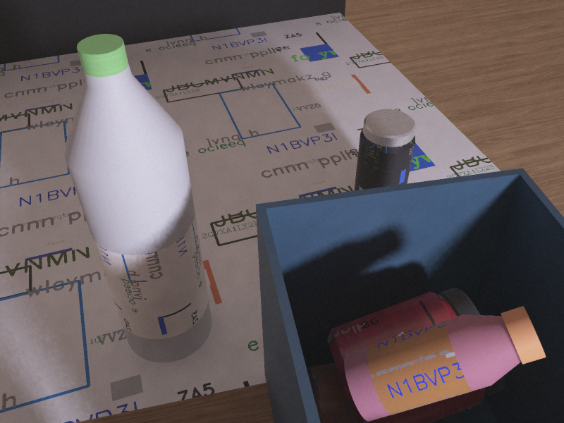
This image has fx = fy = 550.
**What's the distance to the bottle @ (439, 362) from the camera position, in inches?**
12.2 in, roughly.

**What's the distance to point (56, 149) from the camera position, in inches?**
31.6 in, roughly.

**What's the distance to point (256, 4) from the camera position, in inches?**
42.4 in, roughly.

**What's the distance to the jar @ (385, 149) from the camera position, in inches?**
23.6 in, roughly.

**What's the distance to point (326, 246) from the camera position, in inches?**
16.4 in, roughly.

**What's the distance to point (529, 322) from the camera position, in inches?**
11.9 in, roughly.

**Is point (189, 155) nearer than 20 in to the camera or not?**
No.

